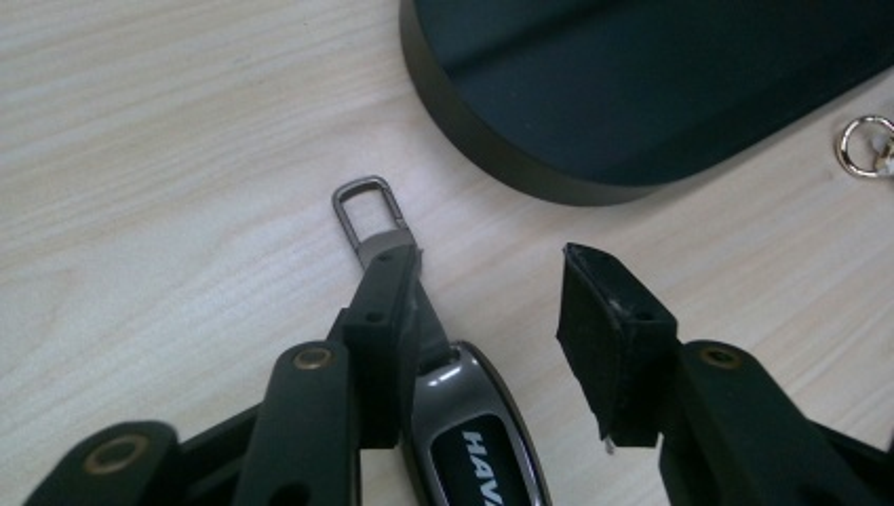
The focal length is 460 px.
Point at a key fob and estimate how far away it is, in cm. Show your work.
Pixel: (473, 464)
Endpoints: (404, 455), (518, 417)
Span in the image = √((518 − 404)² + (455 − 417)²) = 120 px
Actual span ≈ 3.9 cm
Distance = focal length × actual span / span in the image = 460 × 3.9 / 120 = 14.9 cm
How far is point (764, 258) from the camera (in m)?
0.199
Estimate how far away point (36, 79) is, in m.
0.153
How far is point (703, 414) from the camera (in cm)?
6.1
